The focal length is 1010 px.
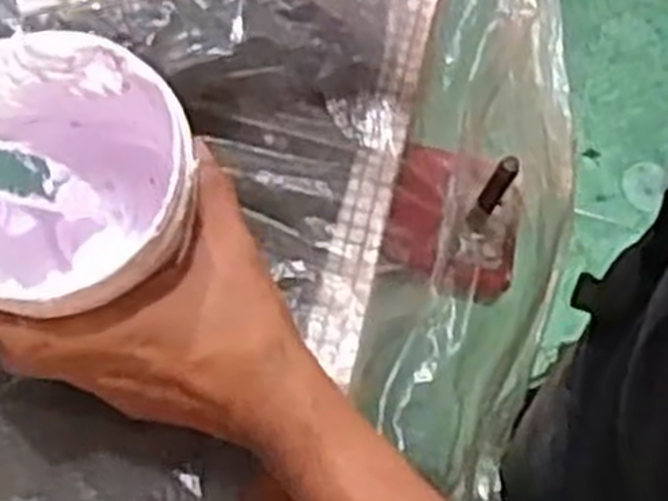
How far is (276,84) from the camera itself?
59.9cm

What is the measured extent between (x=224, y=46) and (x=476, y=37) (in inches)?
7.40

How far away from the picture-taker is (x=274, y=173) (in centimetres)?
57.8

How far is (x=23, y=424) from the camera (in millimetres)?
516

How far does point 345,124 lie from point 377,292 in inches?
4.12

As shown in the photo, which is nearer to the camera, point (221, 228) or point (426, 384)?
point (221, 228)

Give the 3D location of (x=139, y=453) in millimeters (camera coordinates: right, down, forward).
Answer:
(-100, 102, 518)

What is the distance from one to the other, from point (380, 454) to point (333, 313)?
13.7 cm

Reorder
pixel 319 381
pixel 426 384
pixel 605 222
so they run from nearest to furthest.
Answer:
1. pixel 319 381
2. pixel 426 384
3. pixel 605 222

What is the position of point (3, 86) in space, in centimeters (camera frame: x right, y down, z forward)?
(-15.6, -7.7, 45.9)

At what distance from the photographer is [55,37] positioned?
0.45m

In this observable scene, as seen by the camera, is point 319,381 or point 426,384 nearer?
point 319,381

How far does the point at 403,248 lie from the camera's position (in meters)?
0.59

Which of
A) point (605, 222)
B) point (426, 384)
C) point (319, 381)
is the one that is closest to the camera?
point (319, 381)

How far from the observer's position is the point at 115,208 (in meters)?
0.53

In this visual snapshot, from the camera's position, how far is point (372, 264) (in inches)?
22.60

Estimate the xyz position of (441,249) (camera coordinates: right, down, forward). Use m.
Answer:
(0.062, -0.001, 0.602)

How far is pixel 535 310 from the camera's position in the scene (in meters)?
0.63

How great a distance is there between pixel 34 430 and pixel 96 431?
0.03 metres

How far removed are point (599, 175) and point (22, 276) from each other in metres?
1.24

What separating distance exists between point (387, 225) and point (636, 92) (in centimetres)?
119.1

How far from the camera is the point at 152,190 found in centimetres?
54.7
